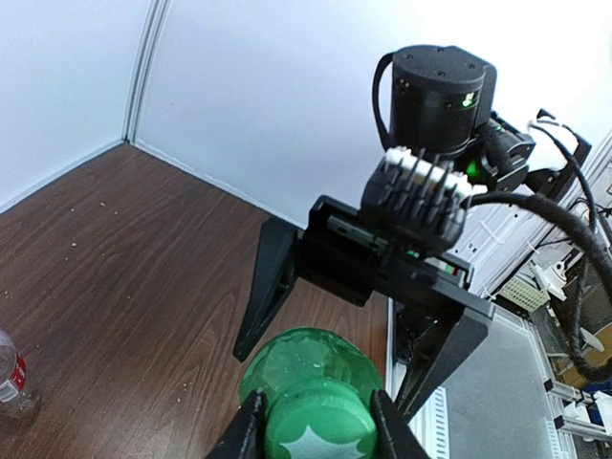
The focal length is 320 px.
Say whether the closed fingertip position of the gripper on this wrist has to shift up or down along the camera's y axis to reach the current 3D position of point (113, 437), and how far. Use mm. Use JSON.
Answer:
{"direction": "down", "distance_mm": 160}

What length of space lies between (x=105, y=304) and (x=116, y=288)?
1.29 inches

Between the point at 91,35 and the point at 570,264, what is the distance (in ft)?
5.593

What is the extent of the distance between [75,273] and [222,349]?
0.243 metres

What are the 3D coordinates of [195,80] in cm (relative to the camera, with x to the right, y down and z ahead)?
(-26.7, -35.4, 62.8)

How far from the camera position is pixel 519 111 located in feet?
1.736

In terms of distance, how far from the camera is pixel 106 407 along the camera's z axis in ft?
0.896

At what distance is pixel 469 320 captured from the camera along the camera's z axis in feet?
0.485

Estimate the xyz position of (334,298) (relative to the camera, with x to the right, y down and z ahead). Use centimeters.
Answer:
(3.5, 10.8, 57.2)

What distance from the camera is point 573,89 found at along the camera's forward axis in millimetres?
469

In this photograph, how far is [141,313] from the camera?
15.17 inches

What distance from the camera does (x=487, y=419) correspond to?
0.481 metres

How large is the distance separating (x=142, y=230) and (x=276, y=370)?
0.491 m

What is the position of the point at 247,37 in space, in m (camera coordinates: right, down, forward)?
(-0.138, -0.412, 0.563)

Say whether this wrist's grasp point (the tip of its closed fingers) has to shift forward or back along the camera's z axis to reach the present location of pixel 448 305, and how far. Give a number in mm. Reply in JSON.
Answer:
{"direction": "forward", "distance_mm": 67}

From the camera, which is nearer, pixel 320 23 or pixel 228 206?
pixel 320 23

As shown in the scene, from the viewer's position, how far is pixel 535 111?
1.706ft

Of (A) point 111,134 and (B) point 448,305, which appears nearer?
(B) point 448,305

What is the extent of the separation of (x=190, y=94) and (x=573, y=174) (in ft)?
2.458

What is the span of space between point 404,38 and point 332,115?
0.701ft

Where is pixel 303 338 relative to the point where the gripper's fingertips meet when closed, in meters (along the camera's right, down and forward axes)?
(-0.005, -0.019, 0.014)

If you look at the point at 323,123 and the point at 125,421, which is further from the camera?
the point at 323,123

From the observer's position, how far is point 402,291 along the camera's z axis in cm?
17.3

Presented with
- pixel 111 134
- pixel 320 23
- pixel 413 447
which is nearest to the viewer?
pixel 413 447

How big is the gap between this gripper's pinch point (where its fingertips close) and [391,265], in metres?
0.091

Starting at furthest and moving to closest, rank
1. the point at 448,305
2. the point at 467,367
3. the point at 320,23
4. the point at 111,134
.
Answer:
1. the point at 111,134
2. the point at 467,367
3. the point at 320,23
4. the point at 448,305

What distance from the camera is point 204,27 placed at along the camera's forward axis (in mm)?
560
